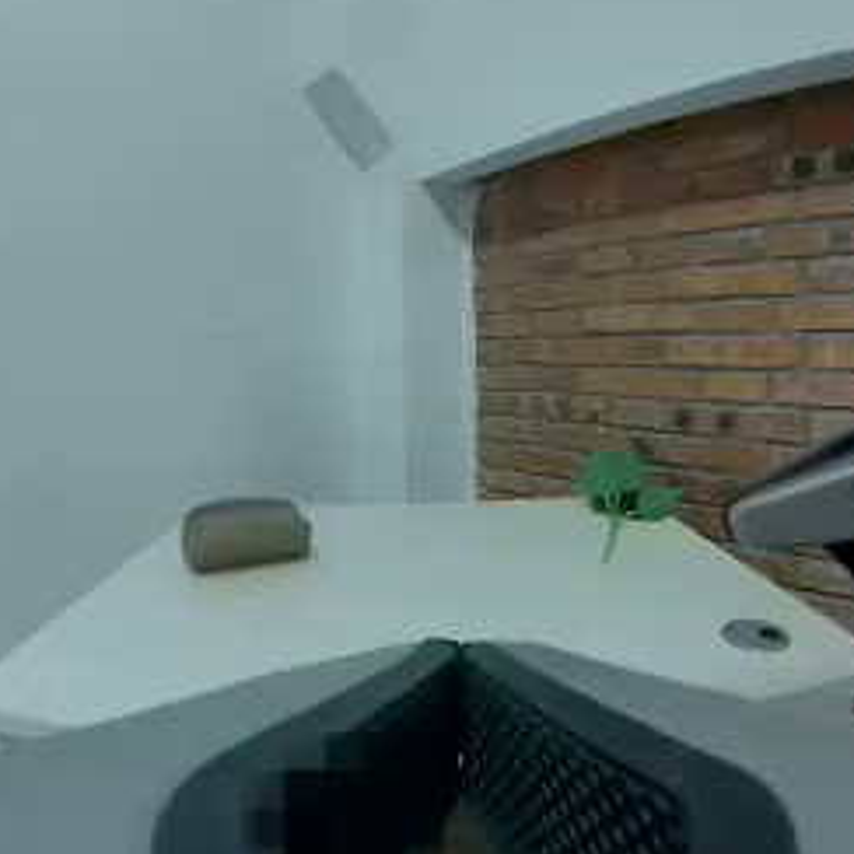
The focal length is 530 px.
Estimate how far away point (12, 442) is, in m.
0.74
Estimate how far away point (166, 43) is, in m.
0.88
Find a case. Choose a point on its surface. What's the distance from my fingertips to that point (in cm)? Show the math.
Where the fingertips would meet: at (493, 631), depth ≈ 11.0 cm
Case: at (243, 533), depth ≈ 62.0 cm
Ahead = object depth - fingertip depth = 62.0 - 11.0 = 51.0 cm
Right of the fingertips ≈ -27.5 cm
Down from the fingertips ≈ 12.8 cm
Distance = √(ahead² + right² + down²) = √(51.0² + (-27.5)² + 12.8²) = 59.3 cm
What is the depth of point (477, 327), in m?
1.24
